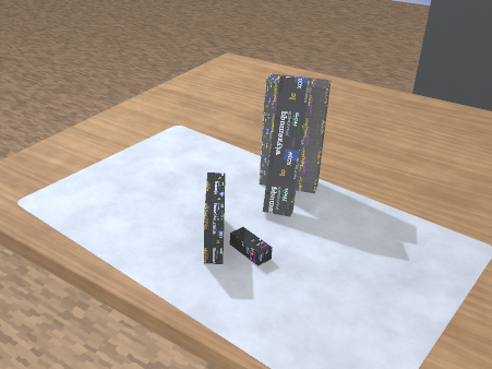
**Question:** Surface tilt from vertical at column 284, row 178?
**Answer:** ~19 degrees

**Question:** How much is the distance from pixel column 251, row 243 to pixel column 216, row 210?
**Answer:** ~0.08 m

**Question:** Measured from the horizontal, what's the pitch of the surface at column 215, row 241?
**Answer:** ~90 degrees

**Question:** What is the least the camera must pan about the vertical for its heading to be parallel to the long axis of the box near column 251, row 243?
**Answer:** ~43 degrees

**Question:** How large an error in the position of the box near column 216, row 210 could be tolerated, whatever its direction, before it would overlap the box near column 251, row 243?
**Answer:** ~0.01 m

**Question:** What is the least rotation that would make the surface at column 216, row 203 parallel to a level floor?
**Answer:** ~0 degrees

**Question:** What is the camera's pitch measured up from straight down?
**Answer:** ~59 degrees

